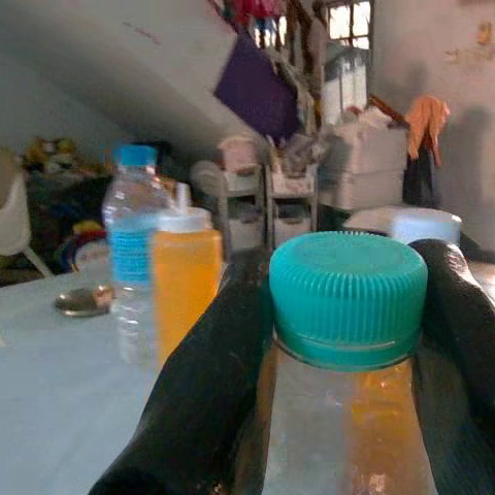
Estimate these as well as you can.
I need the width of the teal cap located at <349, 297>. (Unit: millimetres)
26 mm
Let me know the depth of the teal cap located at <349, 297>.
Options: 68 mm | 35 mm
68 mm
